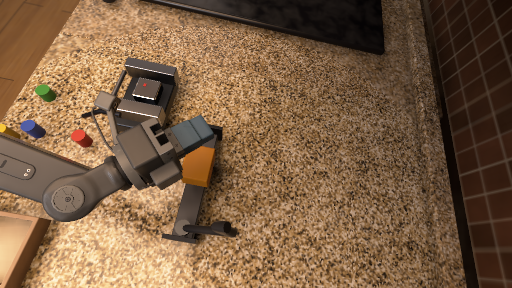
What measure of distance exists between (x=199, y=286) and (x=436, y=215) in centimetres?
53.1

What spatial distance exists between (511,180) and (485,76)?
0.273m

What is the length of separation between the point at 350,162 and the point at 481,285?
374mm

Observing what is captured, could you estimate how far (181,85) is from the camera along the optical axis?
64.5 centimetres

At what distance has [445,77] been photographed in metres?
0.777

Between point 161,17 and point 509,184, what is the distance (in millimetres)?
936

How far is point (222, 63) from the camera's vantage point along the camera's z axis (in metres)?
0.690

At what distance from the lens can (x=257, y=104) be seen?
0.653 meters

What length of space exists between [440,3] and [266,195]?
35.33 inches

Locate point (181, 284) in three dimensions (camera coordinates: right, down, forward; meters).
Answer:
(-0.139, 0.261, 0.475)

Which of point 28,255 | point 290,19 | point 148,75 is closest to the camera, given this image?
point 28,255

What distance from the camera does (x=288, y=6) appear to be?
77.7 cm

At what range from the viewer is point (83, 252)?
1.555 feet

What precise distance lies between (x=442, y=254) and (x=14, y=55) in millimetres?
2370

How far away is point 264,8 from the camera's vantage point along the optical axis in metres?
0.760

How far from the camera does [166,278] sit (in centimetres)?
47.6

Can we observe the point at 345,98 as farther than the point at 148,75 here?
Yes

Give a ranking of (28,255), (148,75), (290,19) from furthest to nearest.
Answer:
(290,19) > (148,75) > (28,255)

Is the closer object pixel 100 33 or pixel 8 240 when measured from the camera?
pixel 8 240

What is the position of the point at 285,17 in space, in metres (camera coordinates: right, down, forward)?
(0.087, -0.375, 0.757)

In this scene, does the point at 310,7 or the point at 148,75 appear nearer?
the point at 148,75

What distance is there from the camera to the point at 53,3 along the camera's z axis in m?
1.843

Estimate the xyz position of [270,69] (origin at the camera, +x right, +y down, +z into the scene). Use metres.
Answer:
(0.040, -0.205, 0.704)
